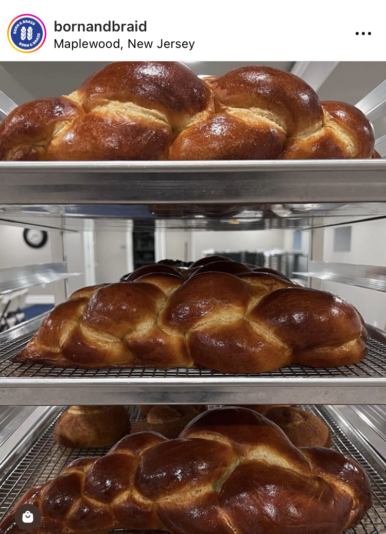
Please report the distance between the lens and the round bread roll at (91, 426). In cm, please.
67.1 centimeters
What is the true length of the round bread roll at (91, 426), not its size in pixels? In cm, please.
11.0 centimeters
